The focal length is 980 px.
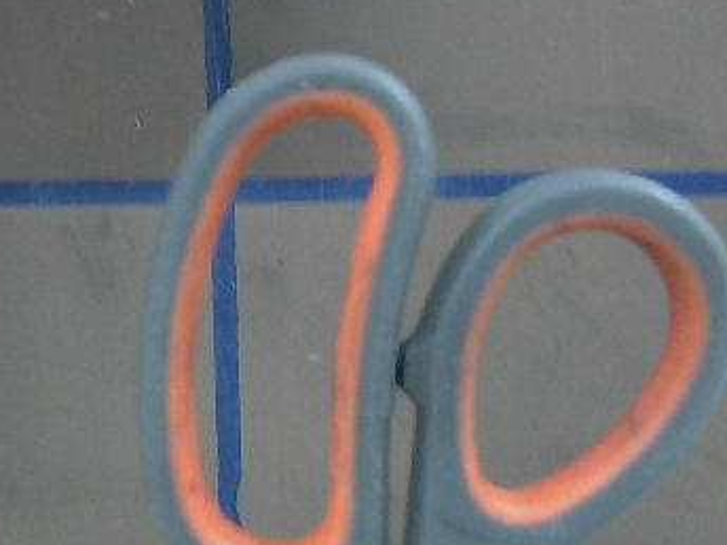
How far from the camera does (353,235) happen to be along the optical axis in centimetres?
39.4

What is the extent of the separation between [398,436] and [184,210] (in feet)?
0.545

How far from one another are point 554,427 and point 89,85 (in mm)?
231

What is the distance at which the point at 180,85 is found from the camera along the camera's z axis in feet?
1.265

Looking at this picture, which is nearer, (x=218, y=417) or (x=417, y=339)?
(x=417, y=339)

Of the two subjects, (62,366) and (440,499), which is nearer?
(440,499)

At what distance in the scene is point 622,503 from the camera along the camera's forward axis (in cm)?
13.8

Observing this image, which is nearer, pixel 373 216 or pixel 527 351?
pixel 373 216

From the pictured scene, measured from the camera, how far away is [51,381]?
38.8 centimetres

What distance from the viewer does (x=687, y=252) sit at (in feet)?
0.453

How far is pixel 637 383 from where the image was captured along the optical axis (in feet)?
1.329

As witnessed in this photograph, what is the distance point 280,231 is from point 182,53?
78 mm

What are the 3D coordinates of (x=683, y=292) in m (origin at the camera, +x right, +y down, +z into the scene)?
(0.044, 0.003, 0.140)

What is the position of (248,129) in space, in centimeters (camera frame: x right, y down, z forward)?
(-1.7, -2.0, 14.2)

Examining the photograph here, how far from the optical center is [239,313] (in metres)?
0.392

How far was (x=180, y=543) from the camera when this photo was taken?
133 mm

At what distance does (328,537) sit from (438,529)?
0.049ft

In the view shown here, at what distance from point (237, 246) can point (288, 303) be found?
3.0 cm

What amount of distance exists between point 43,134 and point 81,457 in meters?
0.130

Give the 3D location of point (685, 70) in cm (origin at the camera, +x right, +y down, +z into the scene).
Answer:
(12.6, -7.8, 39.9)

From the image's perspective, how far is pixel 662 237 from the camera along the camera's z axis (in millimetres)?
137
